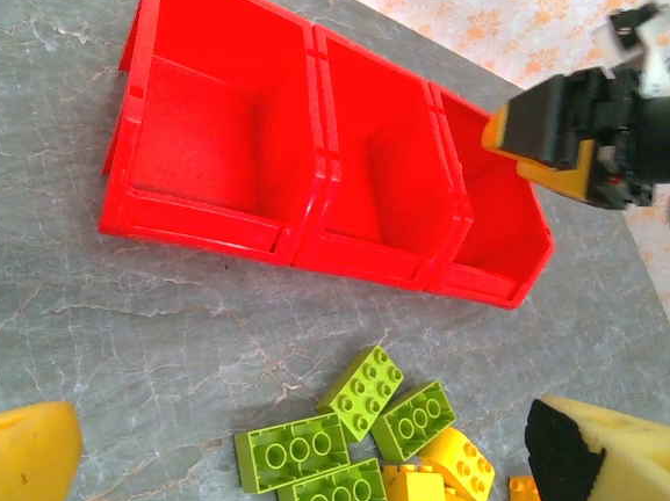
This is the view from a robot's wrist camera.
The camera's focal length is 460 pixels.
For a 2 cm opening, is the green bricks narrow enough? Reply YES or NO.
NO
